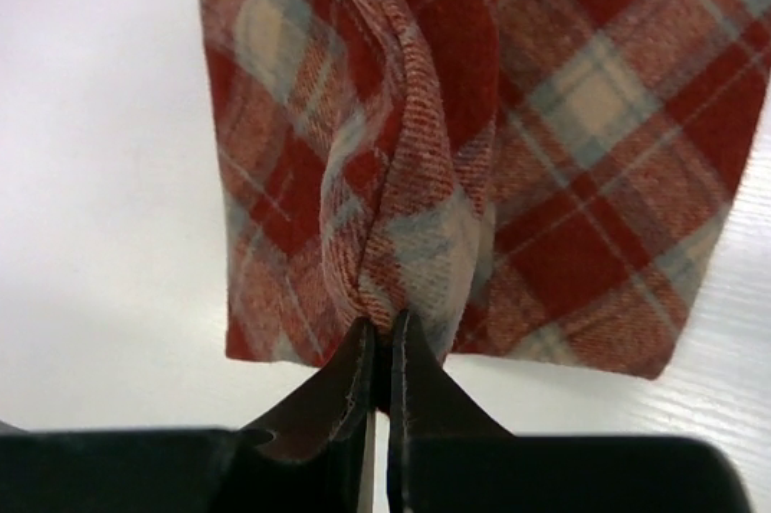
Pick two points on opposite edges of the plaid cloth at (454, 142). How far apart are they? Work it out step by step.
Actual size ≈ 24.9 cm
Opposite edges: (217, 142), (751, 142)
Apparent size = 751 − 217 = 534 px
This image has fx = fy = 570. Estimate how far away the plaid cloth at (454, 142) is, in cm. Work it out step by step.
Depth = focal length × actual size ÷ apparent size = 570 × 24.9 ÷ 534 = 26.6 cm
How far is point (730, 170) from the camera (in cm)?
23.9
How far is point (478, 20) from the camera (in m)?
0.178
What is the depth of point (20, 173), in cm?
34.0
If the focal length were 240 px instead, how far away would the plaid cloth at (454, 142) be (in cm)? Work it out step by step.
Depth = focal length × actual size ÷ apparent size = 240 × 24.9 ÷ 534 = 11.2 cm
